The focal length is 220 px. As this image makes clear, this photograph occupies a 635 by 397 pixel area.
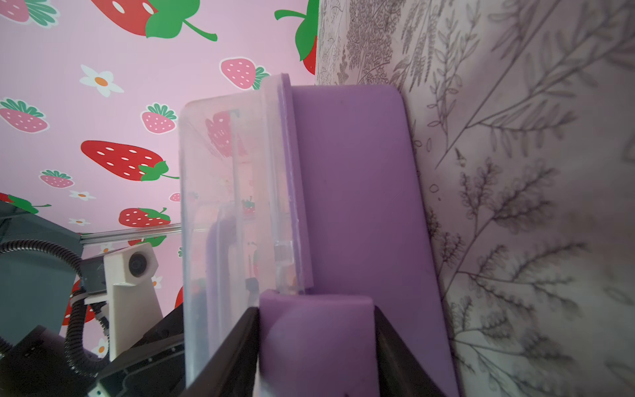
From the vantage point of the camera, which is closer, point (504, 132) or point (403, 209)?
point (504, 132)

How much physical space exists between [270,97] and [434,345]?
5.66 inches

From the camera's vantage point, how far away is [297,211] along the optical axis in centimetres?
10.4

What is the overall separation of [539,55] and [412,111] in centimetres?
6.3

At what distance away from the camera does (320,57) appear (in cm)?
35.6

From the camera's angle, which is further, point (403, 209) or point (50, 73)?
point (50, 73)

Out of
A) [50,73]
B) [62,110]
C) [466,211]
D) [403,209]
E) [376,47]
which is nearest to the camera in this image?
[466,211]

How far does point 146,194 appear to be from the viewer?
76.2 cm

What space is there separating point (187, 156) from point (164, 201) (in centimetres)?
84.3

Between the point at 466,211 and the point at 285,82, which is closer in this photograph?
the point at 466,211

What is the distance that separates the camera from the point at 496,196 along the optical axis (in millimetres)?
79

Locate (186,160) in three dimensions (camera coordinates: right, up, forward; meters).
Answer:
(-0.066, 0.016, 0.115)

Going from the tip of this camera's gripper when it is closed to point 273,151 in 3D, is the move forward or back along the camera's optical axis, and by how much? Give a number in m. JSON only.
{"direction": "forward", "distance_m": 0.018}

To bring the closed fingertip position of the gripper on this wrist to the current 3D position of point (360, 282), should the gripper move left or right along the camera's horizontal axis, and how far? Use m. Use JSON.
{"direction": "right", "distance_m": 0.023}

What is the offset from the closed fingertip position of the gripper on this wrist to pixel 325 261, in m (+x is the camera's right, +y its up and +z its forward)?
(0.006, 0.020, 0.012)

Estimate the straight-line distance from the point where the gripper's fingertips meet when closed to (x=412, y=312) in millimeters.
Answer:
52

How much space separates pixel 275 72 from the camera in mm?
455

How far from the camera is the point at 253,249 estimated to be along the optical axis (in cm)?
10.6

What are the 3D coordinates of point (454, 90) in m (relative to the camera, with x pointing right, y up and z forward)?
(0.059, 0.041, 0.094)

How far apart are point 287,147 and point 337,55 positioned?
201 millimetres

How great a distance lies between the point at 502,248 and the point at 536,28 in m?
0.064

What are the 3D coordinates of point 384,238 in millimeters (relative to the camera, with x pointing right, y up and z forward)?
(35, -21, 113)

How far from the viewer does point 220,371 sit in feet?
0.202

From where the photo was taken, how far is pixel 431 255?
0.117 meters

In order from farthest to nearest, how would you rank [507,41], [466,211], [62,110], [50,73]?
[62,110] → [50,73] → [466,211] → [507,41]

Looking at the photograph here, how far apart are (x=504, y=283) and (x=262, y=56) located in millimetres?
472

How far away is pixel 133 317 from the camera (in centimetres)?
19.6
